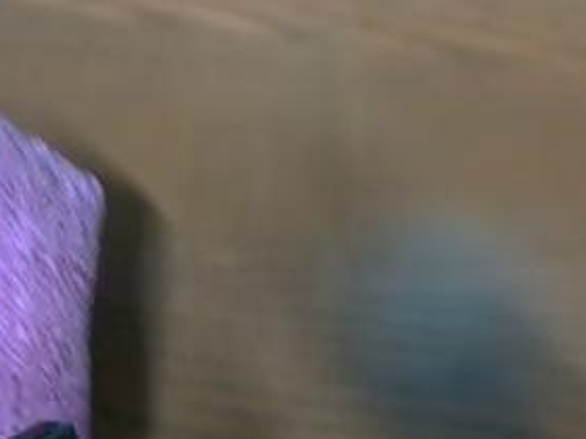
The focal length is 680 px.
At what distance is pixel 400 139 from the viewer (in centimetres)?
26.6

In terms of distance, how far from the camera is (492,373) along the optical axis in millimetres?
211

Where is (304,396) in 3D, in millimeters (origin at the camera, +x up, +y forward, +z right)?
(-53, 208, 4)

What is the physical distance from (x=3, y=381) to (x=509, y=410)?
140mm

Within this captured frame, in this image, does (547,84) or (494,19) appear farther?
(494,19)

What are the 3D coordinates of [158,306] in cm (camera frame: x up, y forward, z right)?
(-2.8, 22.5, -4.2)

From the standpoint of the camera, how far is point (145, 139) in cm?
26.4

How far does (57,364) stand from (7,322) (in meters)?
0.014

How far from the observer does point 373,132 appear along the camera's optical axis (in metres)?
0.268

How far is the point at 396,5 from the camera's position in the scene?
0.312 meters

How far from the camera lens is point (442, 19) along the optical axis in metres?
0.307

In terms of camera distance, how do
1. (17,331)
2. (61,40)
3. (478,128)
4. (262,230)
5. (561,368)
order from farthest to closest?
(61,40) > (478,128) > (262,230) > (561,368) > (17,331)

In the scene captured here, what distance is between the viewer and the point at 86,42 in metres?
0.293

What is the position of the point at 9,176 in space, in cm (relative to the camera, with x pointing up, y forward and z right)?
(1.0, 16.4, -6.3)

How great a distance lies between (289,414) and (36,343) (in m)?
0.079

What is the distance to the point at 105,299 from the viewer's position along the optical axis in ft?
0.745

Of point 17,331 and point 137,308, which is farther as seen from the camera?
point 137,308

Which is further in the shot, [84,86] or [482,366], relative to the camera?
[84,86]

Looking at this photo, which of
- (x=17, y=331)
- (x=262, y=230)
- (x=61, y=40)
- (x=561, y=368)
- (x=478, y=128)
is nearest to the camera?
(x=17, y=331)

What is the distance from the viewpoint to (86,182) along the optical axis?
186 millimetres

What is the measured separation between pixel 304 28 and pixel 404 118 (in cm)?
6.6

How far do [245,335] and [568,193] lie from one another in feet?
0.439

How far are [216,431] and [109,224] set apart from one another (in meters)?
0.083
